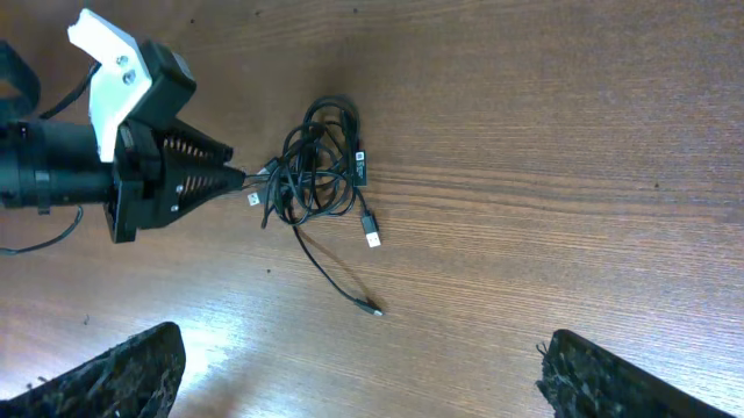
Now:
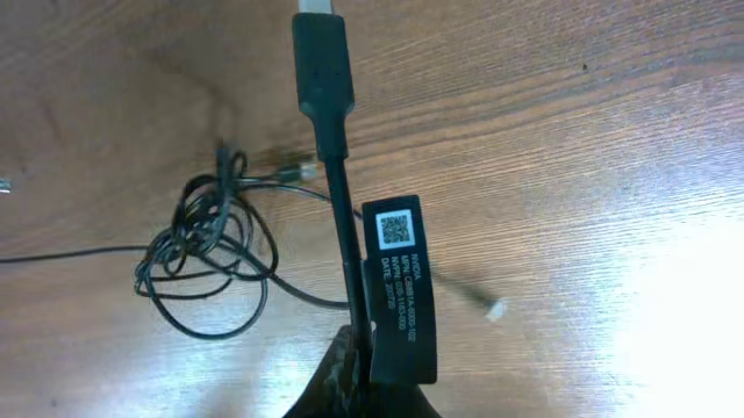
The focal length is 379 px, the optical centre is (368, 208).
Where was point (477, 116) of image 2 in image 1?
[558, 196]
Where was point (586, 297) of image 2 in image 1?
hidden
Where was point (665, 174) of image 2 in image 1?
[703, 290]
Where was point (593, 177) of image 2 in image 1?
[642, 273]
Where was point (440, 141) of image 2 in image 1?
[521, 205]
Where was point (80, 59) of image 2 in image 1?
[256, 56]
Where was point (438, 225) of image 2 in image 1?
[494, 272]
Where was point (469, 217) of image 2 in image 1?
[526, 274]
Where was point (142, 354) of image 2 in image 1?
[188, 303]
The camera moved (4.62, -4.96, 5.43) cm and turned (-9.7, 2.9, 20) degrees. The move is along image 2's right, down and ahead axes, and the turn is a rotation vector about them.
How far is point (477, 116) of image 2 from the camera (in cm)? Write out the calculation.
In image 1: (558, 196)
Lens distortion: small
With the camera's turn undone = (558, 196) rotated by (9.7, -2.9, -20) degrees = (514, 71)
Disparity in y = 71 - 116 = -45 px
Pixels from centre = 71 - 208 = -137 px
Depth = (focal length × move down - pixels from centre × move ahead) / disparity = (379 × (-4.96) - (-137) × 5.43) / (-45) = (-1879.84 - (-743.91)) / (-45) = -1135.93 / (-45) = 25.2 cm
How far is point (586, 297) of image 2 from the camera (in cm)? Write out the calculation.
In image 1: hidden, so can't triangulate
Depth by eye ≈ 25.4 cm
